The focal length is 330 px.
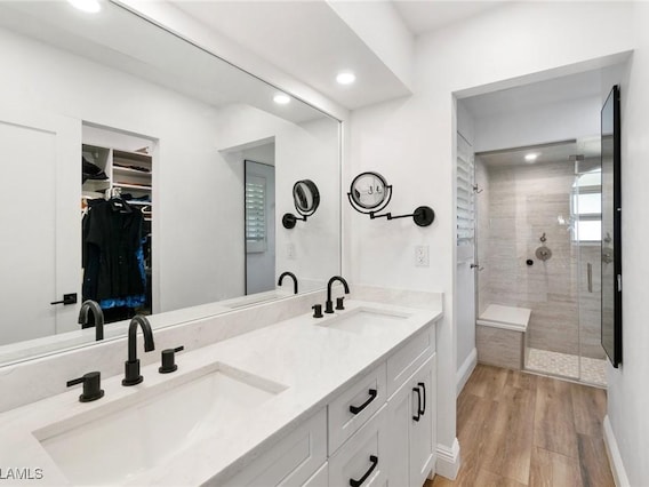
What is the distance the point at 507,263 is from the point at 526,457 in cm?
230

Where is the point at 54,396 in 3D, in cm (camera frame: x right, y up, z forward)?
(-75, -42, 92)

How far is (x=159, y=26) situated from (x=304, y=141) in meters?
0.91

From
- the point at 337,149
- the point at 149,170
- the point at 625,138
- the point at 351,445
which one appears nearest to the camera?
the point at 351,445

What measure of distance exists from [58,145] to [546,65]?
203cm

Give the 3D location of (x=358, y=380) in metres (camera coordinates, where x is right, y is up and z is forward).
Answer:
(0.11, -0.45, 1.07)

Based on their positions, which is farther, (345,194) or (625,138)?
(345,194)

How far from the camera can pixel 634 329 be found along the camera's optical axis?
1.38 metres

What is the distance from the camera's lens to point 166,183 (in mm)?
1316

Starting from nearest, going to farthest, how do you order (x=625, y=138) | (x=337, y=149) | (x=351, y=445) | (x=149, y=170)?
(x=351, y=445) < (x=149, y=170) < (x=625, y=138) < (x=337, y=149)

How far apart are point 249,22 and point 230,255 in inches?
38.3

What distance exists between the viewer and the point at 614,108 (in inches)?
63.5

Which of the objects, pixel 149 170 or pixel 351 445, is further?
pixel 149 170

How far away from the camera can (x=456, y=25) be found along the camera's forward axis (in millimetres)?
1795

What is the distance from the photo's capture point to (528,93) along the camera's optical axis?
255 cm

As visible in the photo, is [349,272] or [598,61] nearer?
[598,61]

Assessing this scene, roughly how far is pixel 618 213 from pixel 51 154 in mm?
2383

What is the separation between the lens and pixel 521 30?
5.30 feet

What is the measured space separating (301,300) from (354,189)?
76cm

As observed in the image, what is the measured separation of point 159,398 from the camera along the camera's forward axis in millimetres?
984

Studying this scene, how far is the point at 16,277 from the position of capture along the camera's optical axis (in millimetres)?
964

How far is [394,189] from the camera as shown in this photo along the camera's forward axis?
2.00m

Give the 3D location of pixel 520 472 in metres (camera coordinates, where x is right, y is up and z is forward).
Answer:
(1.07, -1.25, 1.77)
